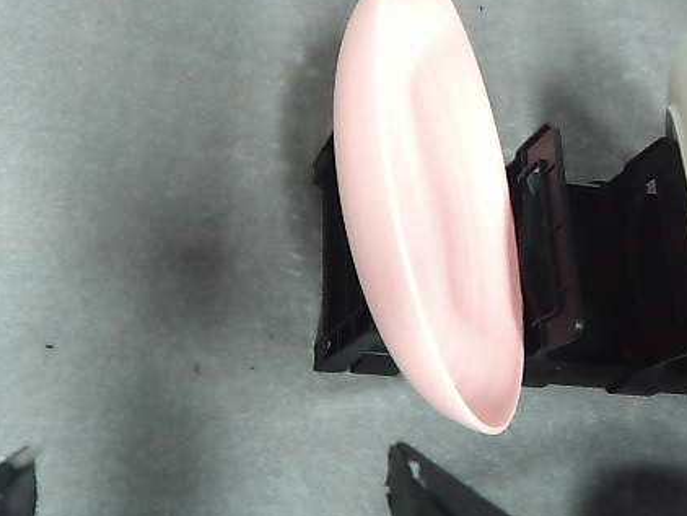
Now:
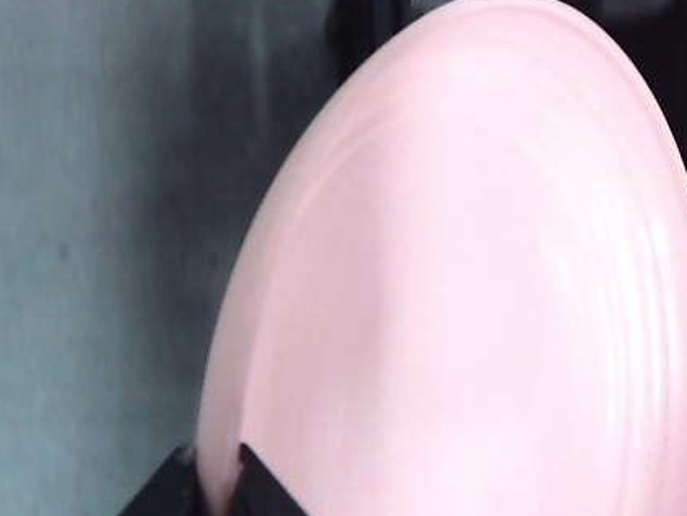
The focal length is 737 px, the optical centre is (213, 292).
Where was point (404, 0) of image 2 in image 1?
hidden
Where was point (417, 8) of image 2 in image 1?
hidden
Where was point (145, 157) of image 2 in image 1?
[141, 265]
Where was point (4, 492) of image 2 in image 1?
out of view
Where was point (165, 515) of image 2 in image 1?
on the gripper
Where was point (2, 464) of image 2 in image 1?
out of view
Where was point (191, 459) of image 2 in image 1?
on the gripper
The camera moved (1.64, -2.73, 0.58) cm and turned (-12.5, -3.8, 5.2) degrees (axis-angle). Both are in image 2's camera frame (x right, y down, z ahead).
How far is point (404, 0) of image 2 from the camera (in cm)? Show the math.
Same point in image 1: hidden, so can't triangulate
Depth by eye ≈ 30.4 cm
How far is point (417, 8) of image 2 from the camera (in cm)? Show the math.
Same point in image 1: hidden, so can't triangulate
Depth by eye ≈ 38.9 cm
